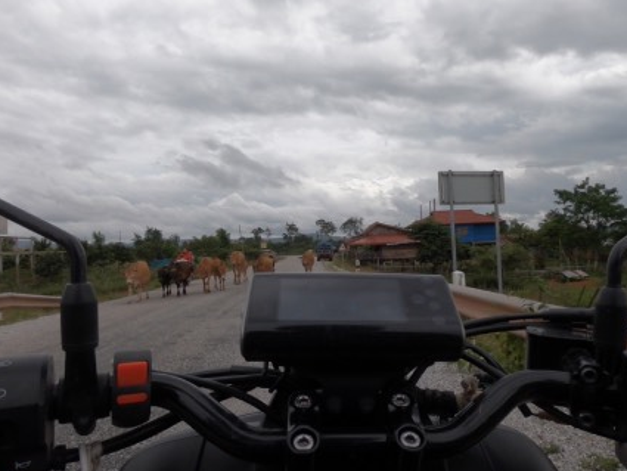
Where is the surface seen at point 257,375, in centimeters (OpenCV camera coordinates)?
(-13, 33, 158)

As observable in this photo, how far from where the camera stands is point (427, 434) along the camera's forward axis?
1.13 m

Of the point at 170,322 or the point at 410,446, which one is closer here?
the point at 410,446

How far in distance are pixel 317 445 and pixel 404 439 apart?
142 millimetres

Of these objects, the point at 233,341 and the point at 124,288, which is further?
the point at 124,288

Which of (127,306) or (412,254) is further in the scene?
(412,254)

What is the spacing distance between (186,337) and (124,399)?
8968 millimetres

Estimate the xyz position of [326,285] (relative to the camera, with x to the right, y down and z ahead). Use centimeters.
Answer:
(3, 9, 124)

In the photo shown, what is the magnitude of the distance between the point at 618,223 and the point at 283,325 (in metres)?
32.3

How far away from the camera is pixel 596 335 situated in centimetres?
123

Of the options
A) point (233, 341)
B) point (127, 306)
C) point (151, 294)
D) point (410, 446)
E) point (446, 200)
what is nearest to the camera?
point (410, 446)

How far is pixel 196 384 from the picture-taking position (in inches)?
55.0

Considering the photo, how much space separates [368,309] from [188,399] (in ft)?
1.21

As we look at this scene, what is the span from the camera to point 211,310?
15.3m

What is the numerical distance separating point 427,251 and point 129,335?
74.2 ft

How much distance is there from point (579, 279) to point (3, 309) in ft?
62.8

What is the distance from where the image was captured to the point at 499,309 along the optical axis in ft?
20.6

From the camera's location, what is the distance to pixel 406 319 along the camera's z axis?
1.18 meters

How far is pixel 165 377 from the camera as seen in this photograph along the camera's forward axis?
4.20 feet

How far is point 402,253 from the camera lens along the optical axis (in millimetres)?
36938

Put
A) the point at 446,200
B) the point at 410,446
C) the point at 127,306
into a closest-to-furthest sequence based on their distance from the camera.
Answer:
the point at 410,446 < the point at 446,200 < the point at 127,306

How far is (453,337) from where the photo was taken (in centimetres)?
117

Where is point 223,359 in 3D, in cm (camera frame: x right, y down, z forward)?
(-104, 143, 775)
